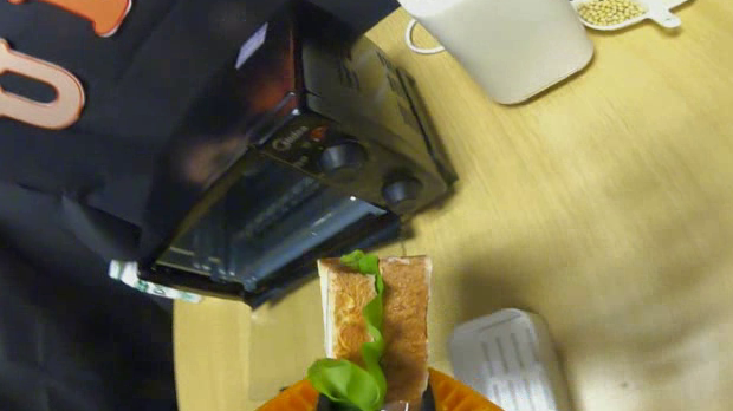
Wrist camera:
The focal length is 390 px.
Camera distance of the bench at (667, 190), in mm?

230 mm from the camera.

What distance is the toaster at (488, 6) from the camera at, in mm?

That's 230 mm.

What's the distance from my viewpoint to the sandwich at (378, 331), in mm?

Somewhere near 125 mm.

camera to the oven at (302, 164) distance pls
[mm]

Close to 275 mm.

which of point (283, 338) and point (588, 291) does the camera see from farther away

Point (283, 338) is further away.

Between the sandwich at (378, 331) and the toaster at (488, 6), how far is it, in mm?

~249 mm

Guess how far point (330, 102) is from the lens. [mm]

About 258 mm from the camera.

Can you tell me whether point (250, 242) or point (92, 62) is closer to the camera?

Point (250, 242) is nearer.

